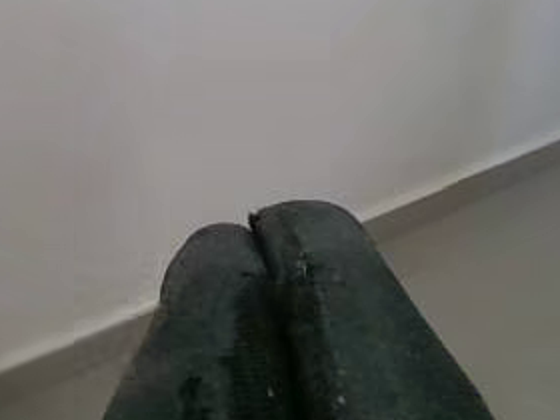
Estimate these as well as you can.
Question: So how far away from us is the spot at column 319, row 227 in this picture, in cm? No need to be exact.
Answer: About 9 cm.

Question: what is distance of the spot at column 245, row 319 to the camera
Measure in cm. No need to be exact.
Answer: The depth is 7 cm.

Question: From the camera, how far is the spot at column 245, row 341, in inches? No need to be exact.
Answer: Around 3 in.

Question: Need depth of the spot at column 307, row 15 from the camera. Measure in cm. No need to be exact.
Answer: Roughly 86 cm.

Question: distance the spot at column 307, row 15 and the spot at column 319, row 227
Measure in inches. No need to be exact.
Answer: I'd say 32 in.

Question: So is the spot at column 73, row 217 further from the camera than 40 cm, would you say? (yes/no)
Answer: yes

